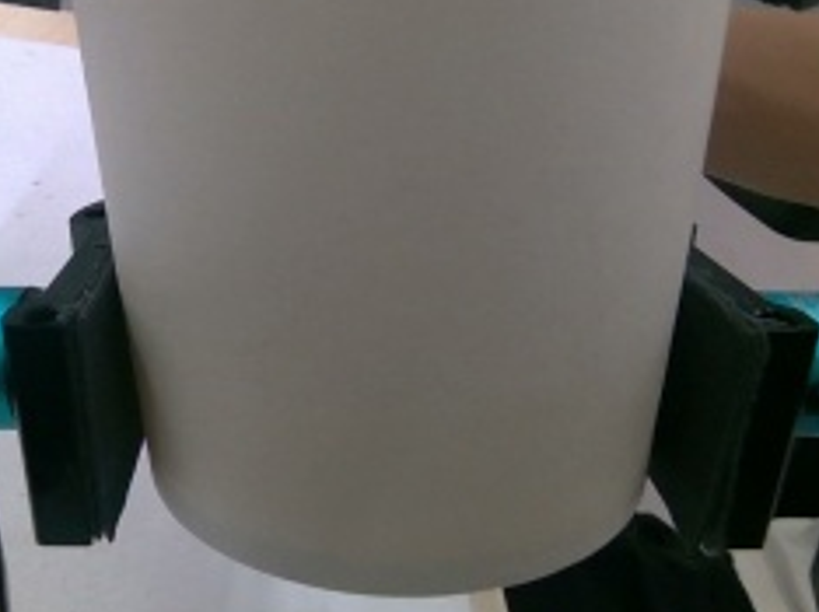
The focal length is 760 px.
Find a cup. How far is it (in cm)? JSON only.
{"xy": [386, 173], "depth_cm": 6.1}
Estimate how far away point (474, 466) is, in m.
0.071
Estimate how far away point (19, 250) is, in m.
0.306
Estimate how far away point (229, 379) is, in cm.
7.2
